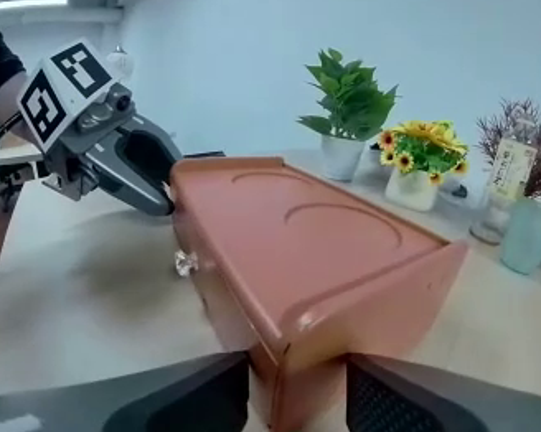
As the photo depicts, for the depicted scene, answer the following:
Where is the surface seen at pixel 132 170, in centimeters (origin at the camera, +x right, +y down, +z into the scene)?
(-13.7, -4.6, 23.6)

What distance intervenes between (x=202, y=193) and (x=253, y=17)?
5.024 feet

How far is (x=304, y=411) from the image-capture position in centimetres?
10.1

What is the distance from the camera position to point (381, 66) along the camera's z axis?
2.670ft

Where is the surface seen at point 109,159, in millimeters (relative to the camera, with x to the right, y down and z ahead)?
(-156, -56, 223)

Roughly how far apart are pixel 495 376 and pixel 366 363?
149 mm

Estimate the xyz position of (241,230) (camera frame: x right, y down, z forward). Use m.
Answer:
(-0.017, 0.008, 0.142)

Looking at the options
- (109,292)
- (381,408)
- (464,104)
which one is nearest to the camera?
(381,408)

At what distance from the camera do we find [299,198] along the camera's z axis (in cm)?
18.7

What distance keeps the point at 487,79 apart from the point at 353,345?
3.023 feet

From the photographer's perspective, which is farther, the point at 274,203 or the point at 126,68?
the point at 126,68

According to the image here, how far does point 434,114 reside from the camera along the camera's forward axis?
0.716 m

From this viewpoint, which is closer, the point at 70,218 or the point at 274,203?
the point at 274,203

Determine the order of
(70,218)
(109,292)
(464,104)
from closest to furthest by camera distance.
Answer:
(109,292) → (70,218) → (464,104)

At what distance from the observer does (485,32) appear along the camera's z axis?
1.694ft

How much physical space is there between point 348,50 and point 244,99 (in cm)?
69.5

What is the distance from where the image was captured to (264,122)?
134.1cm

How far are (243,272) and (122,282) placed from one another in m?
0.170

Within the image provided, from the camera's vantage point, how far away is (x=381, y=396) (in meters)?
0.061

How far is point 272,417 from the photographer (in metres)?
0.092

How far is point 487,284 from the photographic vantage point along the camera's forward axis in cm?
22.1

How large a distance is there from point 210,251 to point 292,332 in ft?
0.216

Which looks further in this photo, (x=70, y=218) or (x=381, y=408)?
(x=70, y=218)
